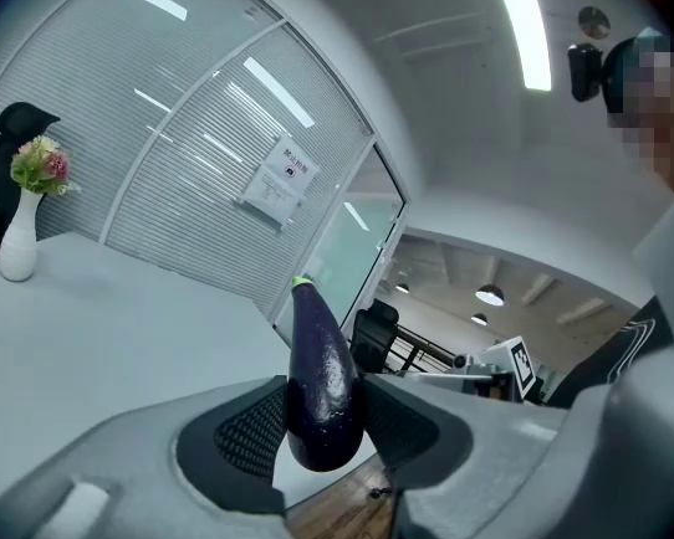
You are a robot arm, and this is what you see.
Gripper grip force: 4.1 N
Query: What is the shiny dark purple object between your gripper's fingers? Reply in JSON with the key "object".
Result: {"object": "eggplant"}
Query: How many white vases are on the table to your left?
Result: One
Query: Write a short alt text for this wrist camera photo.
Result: Gripper holding a vegetable in an office
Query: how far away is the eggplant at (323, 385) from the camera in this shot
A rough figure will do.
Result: ~0.1 m.
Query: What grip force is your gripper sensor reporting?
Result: 4.1 N
